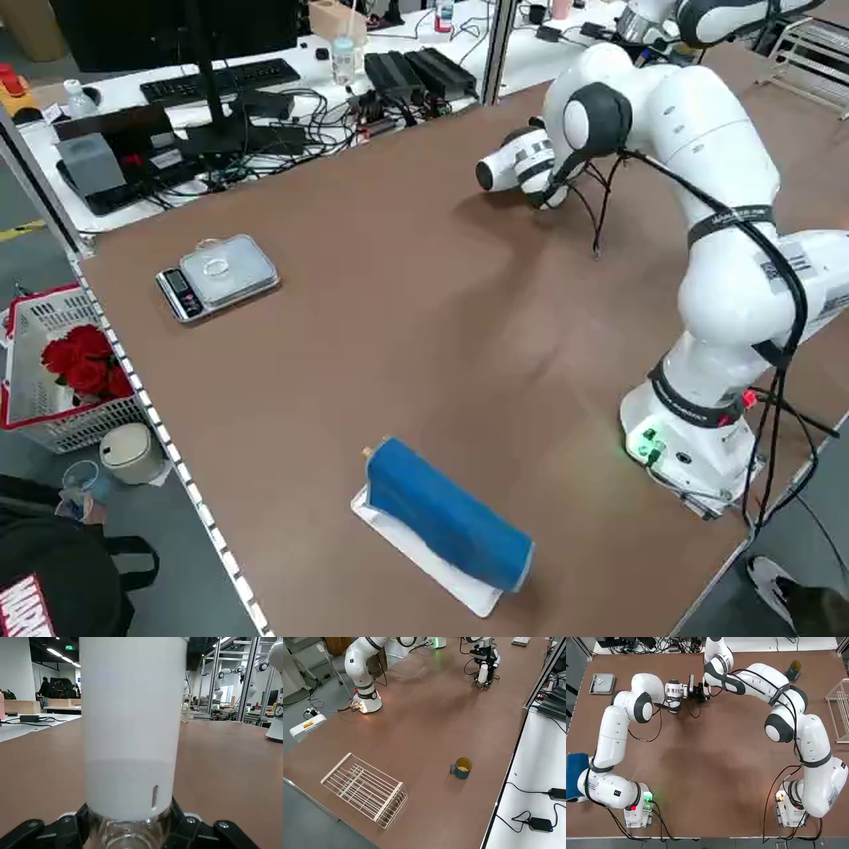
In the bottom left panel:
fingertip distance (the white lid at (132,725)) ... 9.0 centimeters
